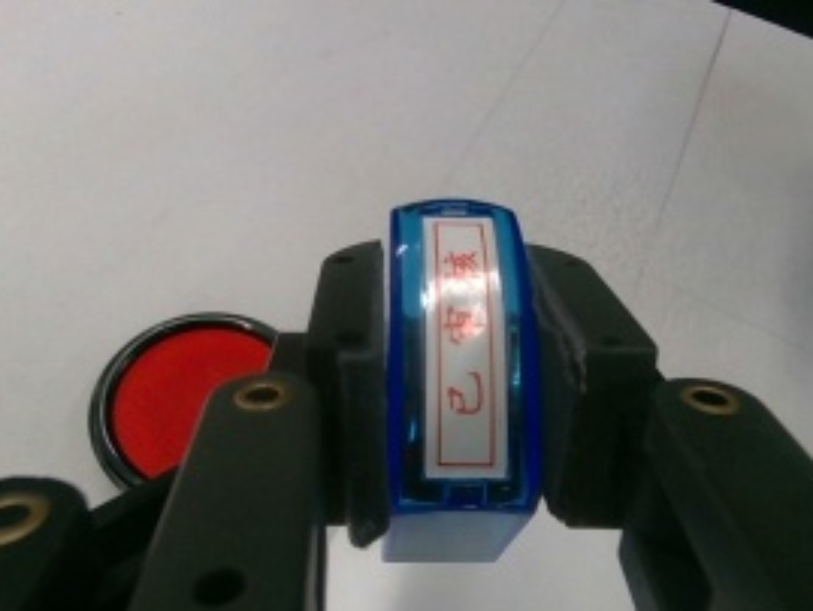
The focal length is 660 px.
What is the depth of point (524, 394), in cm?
9.7
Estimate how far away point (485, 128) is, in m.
0.308
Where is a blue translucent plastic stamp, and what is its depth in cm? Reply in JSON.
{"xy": [463, 467], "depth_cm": 9.5}
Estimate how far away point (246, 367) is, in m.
0.210
